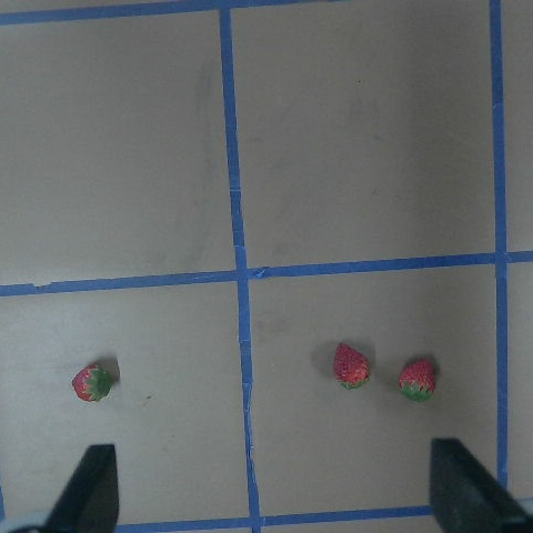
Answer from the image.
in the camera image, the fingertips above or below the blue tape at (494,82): below
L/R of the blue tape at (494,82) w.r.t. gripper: right
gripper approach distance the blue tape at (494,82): 0.316 meters
